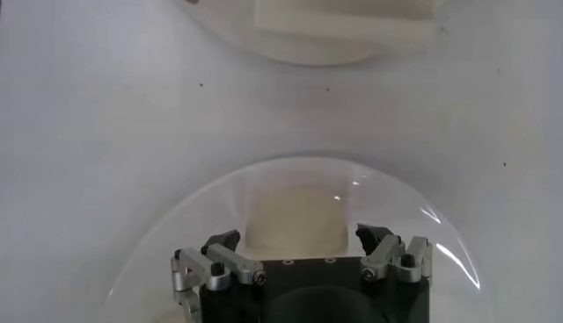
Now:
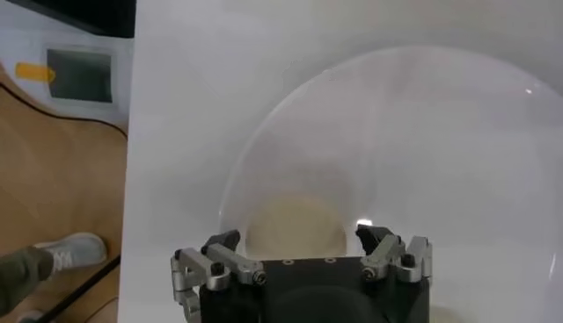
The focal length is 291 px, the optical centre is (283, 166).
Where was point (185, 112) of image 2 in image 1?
[48, 242]
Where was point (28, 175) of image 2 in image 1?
out of view
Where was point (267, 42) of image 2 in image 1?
[136, 161]
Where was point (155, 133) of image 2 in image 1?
[12, 270]
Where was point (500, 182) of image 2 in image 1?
hidden
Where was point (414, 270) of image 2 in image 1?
on the gripper
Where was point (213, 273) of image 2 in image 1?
on the gripper
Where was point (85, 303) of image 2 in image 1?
out of view
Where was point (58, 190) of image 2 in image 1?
out of view
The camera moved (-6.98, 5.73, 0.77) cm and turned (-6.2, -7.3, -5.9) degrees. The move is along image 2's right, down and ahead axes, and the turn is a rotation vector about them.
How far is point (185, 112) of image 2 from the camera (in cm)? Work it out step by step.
In image 1: (48, 242)
Lens distortion: small
With the camera's turn undone = (48, 242) rotated by (6.2, 7.3, 5.9) degrees = (103, 184)
Shift in x = 103 - 185 = -82 px
Pixels from centre = 103 - 283 = -180 px
Depth = (focal length * move right - pixels from centre * move ahead) / shift = (291 * (-6.98) - (-180) * 0.77) / (-82) = (-2031.18 - (-138.6)) / (-82) = -1892.58 / (-82) = 23.1 cm
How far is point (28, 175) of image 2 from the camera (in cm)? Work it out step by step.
In image 1: out of view, so can't triangulate
Depth ≈ 92.3 cm
